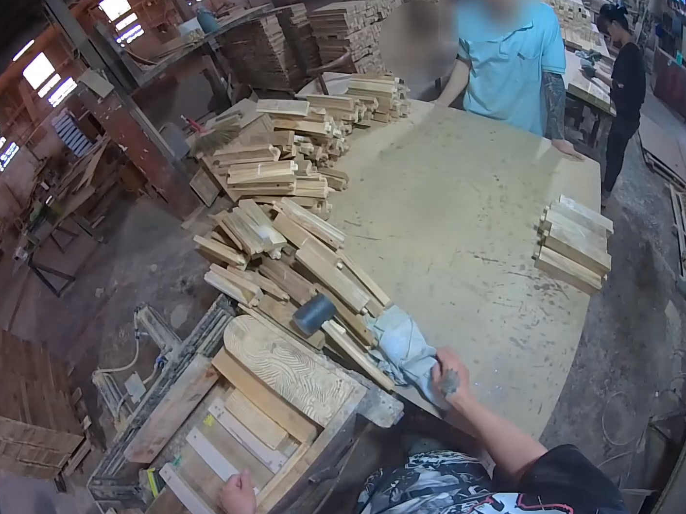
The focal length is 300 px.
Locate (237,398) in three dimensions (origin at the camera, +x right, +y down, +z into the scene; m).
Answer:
(-0.284, 0.398, 0.731)

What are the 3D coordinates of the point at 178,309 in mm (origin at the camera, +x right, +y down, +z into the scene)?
(-1179, 385, 1910)

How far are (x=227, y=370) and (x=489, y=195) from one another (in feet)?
3.124

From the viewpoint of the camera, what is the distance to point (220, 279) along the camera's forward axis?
0.835m

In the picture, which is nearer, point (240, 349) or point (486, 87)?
point (240, 349)

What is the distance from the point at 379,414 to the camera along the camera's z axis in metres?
0.594

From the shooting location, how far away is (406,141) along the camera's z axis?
3.509ft

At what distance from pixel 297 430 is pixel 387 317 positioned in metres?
0.359

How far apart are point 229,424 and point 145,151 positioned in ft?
6.464

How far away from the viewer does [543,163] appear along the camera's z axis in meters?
0.885

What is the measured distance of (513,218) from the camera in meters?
0.807

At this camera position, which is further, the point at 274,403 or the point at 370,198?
the point at 370,198

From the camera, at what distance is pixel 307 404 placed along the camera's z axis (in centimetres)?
63.1

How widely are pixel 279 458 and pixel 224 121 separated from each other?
6.758ft

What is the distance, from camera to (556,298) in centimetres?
65.0

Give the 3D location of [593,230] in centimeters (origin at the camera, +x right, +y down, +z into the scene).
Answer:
(73.1, -7.9, 63.5)

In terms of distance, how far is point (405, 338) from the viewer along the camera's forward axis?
646 mm

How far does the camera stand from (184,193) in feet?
7.068

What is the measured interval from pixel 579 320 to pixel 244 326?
91.7 cm

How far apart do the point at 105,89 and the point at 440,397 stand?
2.185m
